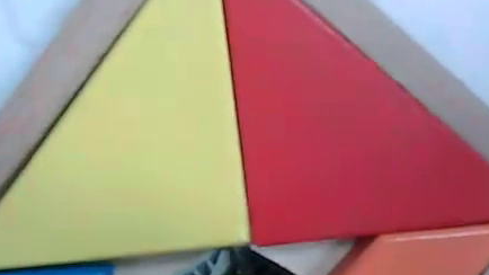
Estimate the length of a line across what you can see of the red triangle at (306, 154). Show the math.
Actual size ≈ 4.7 cm
Edges: (250, 220), (381, 70)
Size in the image = √((381 - 250)² + (220 - 70)²) = 199 px
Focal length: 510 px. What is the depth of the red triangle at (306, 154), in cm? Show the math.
Depth = focal length × actual size / size in the image = 510 × 4.7 / 199 = 12.0 cm
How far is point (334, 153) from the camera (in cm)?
12.2
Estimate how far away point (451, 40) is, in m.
0.124
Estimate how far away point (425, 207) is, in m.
0.124
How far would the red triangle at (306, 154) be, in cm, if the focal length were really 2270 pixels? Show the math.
Depth = focal length × actual size / size in the image = 2270 × 4.7 / 199 = 53.6 cm
